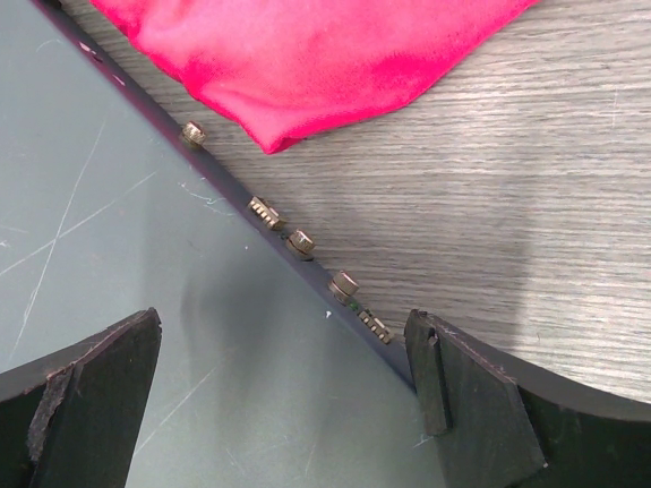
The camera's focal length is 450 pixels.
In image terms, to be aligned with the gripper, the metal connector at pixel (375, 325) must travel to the left.
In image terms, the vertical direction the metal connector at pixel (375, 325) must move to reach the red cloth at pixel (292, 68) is up.
